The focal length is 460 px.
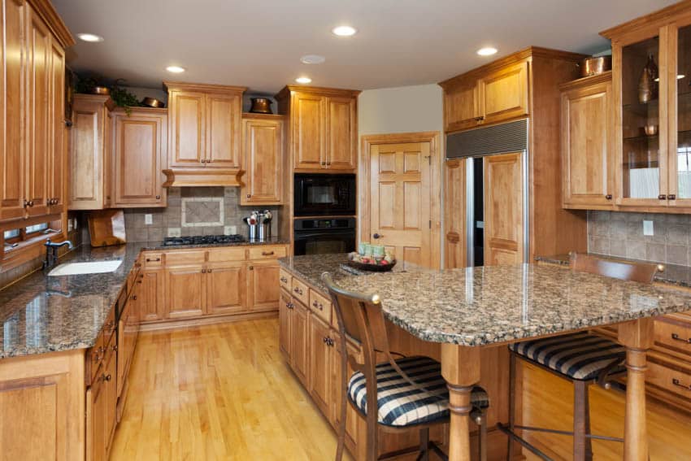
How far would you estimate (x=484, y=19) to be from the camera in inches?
122

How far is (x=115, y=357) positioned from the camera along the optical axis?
2.45 m

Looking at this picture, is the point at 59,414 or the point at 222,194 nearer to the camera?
the point at 59,414

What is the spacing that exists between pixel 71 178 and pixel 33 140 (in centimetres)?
208

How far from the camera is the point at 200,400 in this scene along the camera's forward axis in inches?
119

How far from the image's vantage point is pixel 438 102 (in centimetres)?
483

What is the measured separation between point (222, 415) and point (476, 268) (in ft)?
5.75

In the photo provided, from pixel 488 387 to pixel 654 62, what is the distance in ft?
8.13

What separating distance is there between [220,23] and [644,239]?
347 cm

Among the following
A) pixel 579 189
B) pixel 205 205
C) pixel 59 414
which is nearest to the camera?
pixel 59 414

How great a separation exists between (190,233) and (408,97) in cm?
286

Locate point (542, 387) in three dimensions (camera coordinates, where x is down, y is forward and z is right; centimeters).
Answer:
(108, 317, 135)

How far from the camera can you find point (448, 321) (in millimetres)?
1352

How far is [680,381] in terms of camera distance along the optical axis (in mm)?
2744

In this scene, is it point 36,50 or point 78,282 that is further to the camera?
point 78,282

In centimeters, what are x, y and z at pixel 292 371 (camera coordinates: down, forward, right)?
(104, 342, -39)

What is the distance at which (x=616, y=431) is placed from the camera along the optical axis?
2586 millimetres

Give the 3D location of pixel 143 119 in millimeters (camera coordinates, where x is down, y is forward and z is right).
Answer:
(-1128, 4715, -2062)

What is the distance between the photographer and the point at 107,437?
7.09 feet

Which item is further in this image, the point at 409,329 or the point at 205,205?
the point at 205,205

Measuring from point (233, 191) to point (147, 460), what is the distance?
3.49 metres

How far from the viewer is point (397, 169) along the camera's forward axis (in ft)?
16.5

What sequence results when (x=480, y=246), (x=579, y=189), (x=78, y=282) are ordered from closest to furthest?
(x=78, y=282), (x=579, y=189), (x=480, y=246)
